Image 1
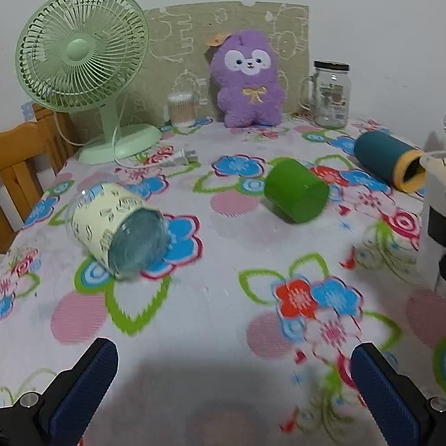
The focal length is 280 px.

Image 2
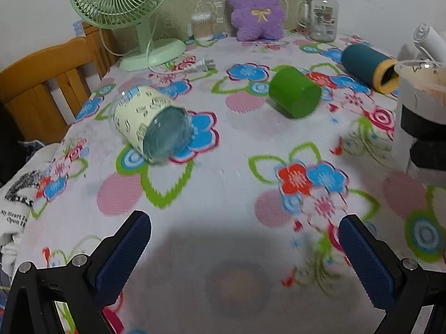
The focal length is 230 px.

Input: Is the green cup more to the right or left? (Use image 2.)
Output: right
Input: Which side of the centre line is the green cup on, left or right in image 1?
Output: right
